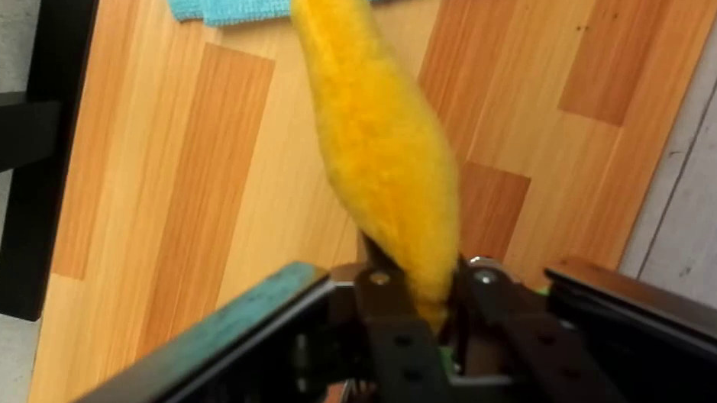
> Give me the range from the camera to the tapered orange-yellow plush carrot at (385, 146).
14.2 cm
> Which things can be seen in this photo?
A gripper, a fuzzy yellow object, a light blue cloth, a wood-patterned surface and a black frame are in view.
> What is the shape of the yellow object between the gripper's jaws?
It is long and rounded, bulging in the middle and narrowing towards the ends.
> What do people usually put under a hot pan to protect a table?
A trivet or heatproof mat
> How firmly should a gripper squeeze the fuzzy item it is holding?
Gently, since it looks soft.
